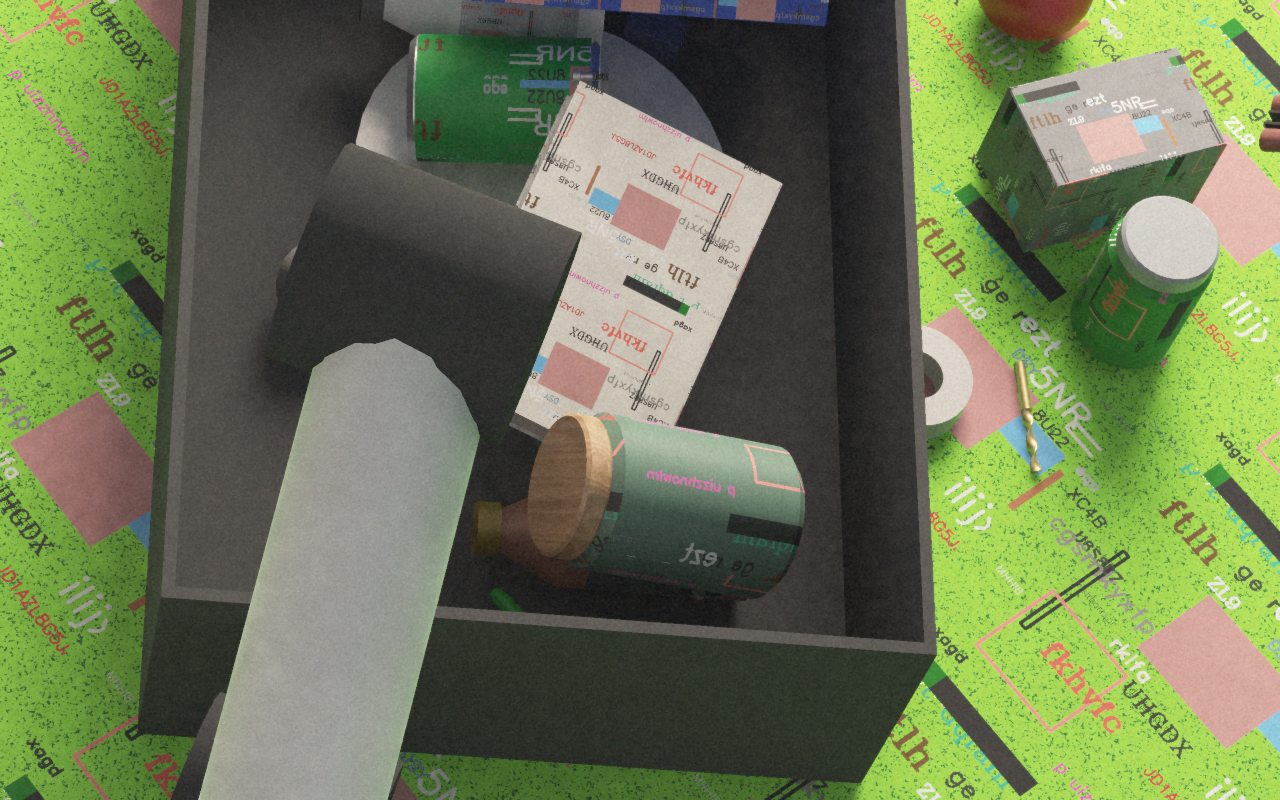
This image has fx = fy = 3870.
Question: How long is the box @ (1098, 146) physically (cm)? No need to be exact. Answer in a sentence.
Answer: At its longest, the box @ (1098, 146) measures roughly 14 cm.

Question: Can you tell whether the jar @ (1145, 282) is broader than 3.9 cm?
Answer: yes

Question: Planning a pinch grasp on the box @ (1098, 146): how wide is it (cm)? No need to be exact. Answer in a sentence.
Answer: In reality, the box @ (1098, 146) is 9 cm wide.

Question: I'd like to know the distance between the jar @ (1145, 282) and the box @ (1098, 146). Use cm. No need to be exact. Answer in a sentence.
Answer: Going straight from the jar @ (1145, 282) to the box @ (1098, 146) covers 11 cm.

